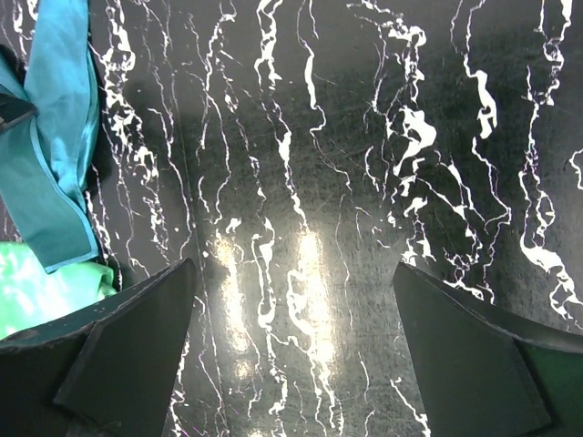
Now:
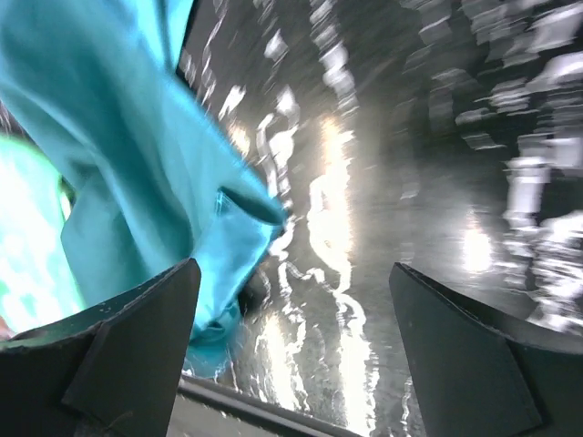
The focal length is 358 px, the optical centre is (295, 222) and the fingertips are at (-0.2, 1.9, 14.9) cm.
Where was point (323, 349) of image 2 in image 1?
[301, 403]
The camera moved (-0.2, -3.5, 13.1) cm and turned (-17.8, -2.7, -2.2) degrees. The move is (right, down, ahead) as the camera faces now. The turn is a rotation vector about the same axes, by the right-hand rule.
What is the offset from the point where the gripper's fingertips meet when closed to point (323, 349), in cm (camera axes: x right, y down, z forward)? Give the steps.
Same point in image 1: (301, 403)
Lens distortion: small
Without the rotation = (301, 403) rotated by (17.8, 2.7, 2.2) degrees = (312, 279)
Disparity in y = 279 - 349 = -70 px
Pixels from centre = 279 - 222 = 57 px
Depth = (focal length · move down - pixels from centre · move ahead) / disparity = (358 · (-3.5) - 57 · 13.1) / (-70) = (-1253 - 746.7) / (-70) = -1999.7 / (-70) = 28.6 cm
Right of the camera = (x - centre x) · depth / focal length = (323 - 295) · 28.6 / 358 = 2.2 cm
Down from the camera = (y - centre y) · depth / focal length = (349 - 222) · 28.6 / 358 = 10.1 cm
From the fingertips = (right, down, depth) - fingertips = (2.2, 10.1, 28.6) - (-0.2, 1.9, 14.9) = (2.4, 8.2, 13.7) cm
Between the fingers? no
